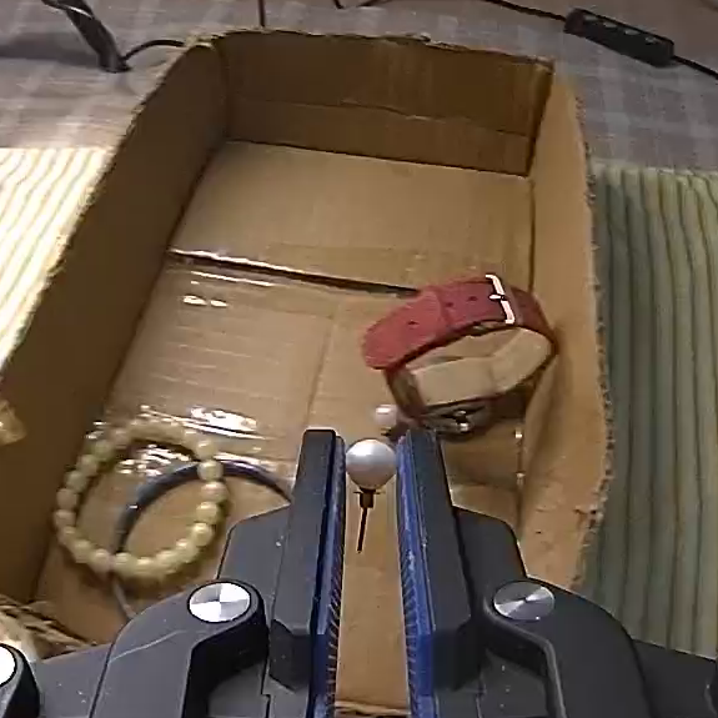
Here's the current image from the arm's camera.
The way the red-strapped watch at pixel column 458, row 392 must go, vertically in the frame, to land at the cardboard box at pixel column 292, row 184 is up.
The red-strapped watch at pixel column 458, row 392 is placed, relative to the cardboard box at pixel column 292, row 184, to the right in this shot.
